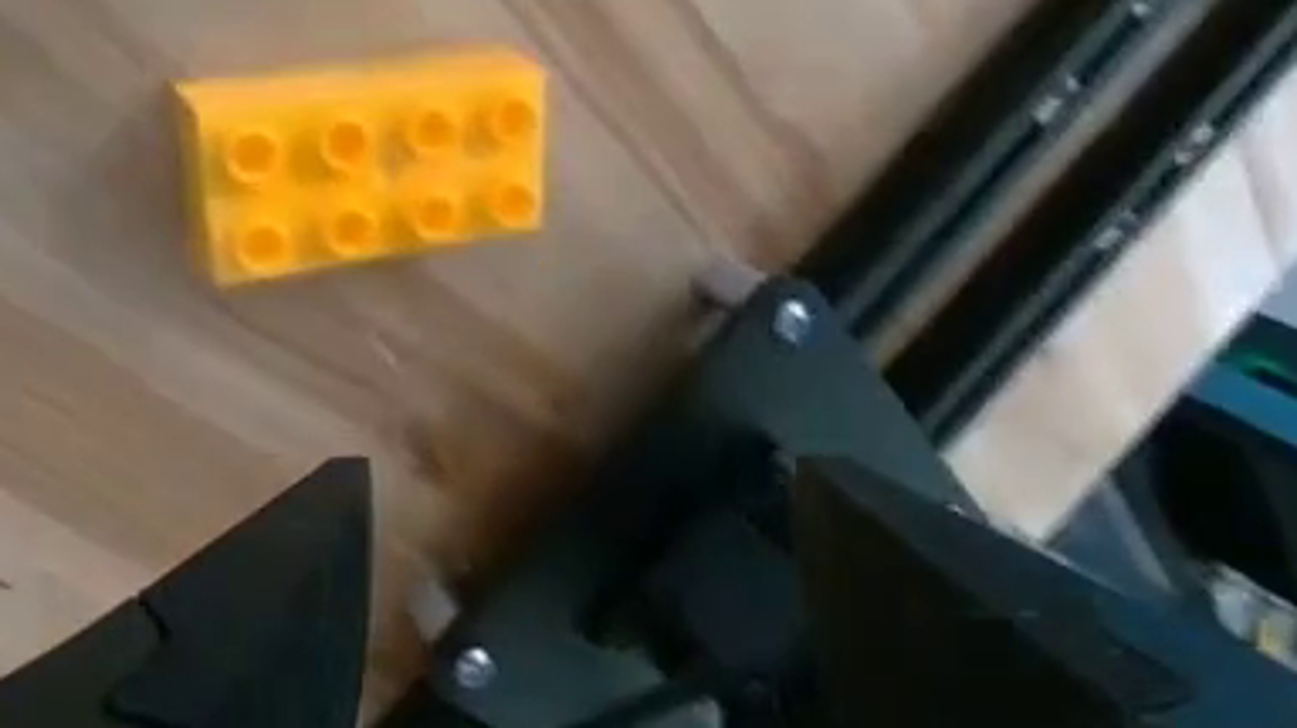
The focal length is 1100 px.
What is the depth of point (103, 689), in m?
0.062
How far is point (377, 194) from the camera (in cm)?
19.5
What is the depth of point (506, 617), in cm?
24.9
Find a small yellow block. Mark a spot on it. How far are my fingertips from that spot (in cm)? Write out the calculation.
Where the fingertips would meet: at (596, 497), depth ≈ 10.9 cm
Small yellow block: at (360, 160), depth ≈ 18.8 cm
Forward = object depth − fingertip depth = 18.8 − 10.9 = 7.9 cm
Right of the fingertips ≈ -3.3 cm
Down from the fingertips ≈ -4.4 cm
Total distance = √(forward² + right² + down²) = √(7.9² + (-3.3)² + (-4.4)²) = 9.6 cm
